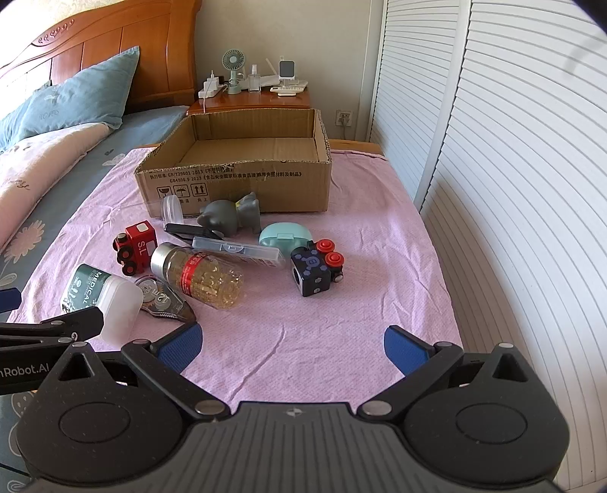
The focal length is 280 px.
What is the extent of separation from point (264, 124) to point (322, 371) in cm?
45.7

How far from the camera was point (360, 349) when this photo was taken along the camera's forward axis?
0.784 feet

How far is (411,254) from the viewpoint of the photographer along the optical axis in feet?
1.034

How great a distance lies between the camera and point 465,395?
55 millimetres

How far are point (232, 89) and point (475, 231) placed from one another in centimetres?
107.7

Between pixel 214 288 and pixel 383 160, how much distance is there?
404mm

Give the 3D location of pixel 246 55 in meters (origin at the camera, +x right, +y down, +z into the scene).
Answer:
(-0.233, -0.960, 1.055)

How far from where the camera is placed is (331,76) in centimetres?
115.6

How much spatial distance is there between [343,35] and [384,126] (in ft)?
1.641

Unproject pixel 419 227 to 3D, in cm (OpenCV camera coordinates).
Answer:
(16.6, -4.5, 35.6)

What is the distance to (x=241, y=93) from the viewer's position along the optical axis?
3.457ft

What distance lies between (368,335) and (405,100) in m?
0.931

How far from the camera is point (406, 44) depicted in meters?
0.741

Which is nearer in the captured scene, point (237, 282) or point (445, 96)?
point (237, 282)

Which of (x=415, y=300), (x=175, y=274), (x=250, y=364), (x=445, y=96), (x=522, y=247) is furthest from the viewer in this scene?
(x=445, y=96)

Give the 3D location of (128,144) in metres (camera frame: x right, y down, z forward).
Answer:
(-0.559, -0.386, 0.763)

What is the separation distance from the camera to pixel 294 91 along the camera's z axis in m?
1.003

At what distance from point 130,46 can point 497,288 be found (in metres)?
1.549

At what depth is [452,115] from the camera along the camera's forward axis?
1.696 ft

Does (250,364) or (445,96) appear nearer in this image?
(250,364)

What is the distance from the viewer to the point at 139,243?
0.271m

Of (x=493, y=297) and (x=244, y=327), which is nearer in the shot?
(x=244, y=327)

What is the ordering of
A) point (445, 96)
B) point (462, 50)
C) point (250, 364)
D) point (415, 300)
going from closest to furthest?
point (250, 364), point (415, 300), point (462, 50), point (445, 96)
